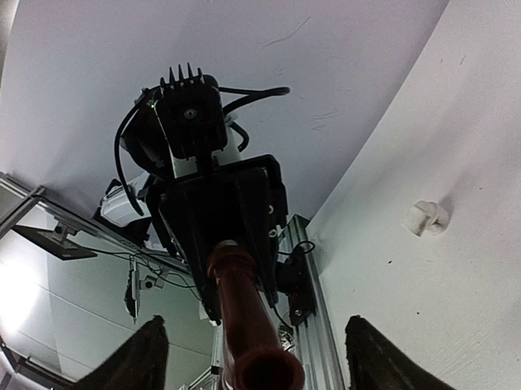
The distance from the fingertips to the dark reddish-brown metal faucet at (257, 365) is 1.0 in.
